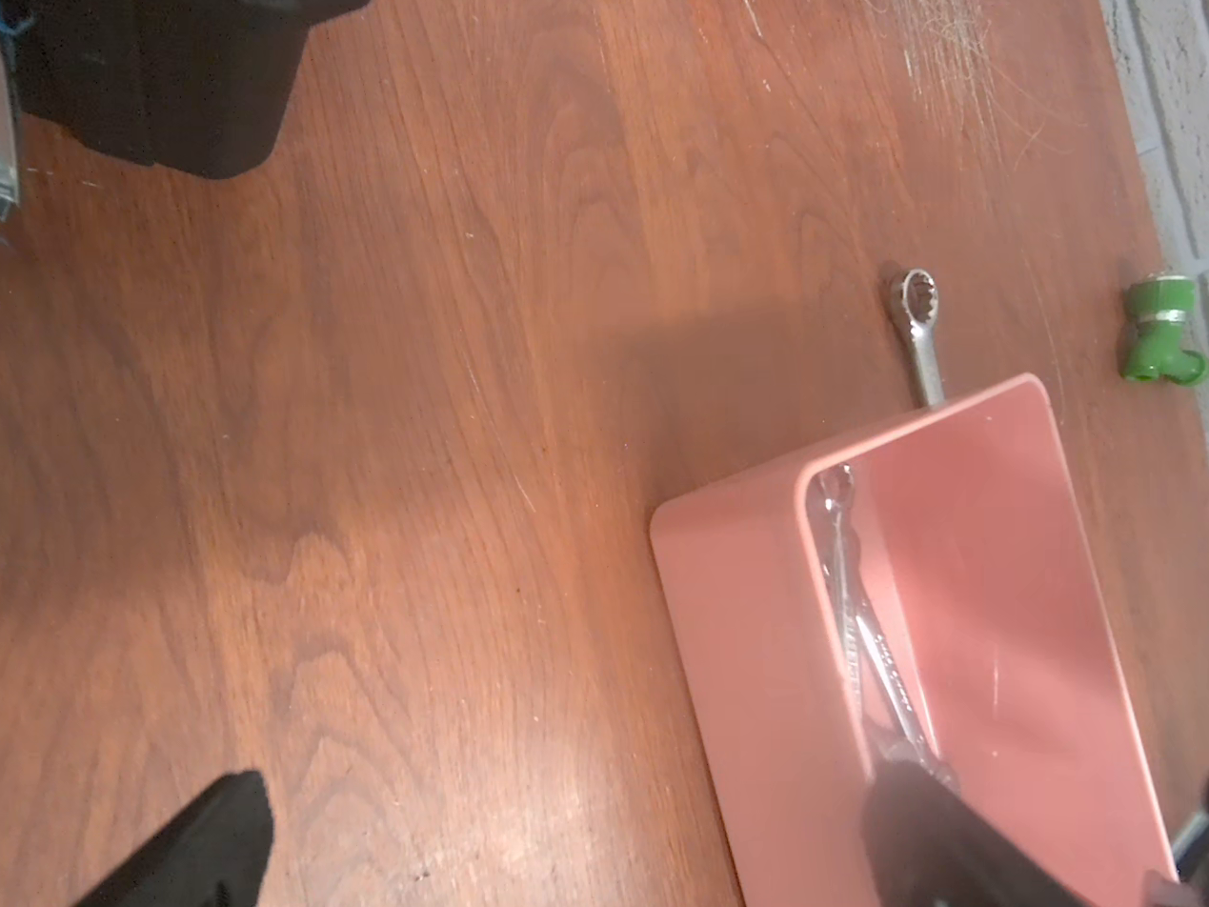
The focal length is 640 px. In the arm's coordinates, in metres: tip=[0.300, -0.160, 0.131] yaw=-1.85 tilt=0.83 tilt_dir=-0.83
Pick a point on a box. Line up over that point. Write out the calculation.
Box: at (743, 679)
Spot straight below the gripper: (388, 666)
Gap right in the picture ≈ 0.112 m
Gap up in the picture ≈ -0.009 m
Picture right, in the arm's axes = (cos(yaw), sin(yaw)) = (cos(-1.85), sin(-1.85)) = (-0.276, -0.961)
Picture up, in the arm's axes = (-sin(yaw), cos(yaw)) = (0.961, -0.276)
Move = gap right · picture right + gap up · picture up = 0.112 · (-0.276, -0.961) + (-0.009) · (0.961, -0.276) = (-0.040, -0.105) m
Target = tip + move = (0.300, -0.160) + (-0.040, -0.105) = (0.260, -0.265) m
Distance to move = √((-0.040)² + (-0.105)²) = 0.112 m
Lined up already (within 0.02 m)? 0.112 ≥ 0.02, so no
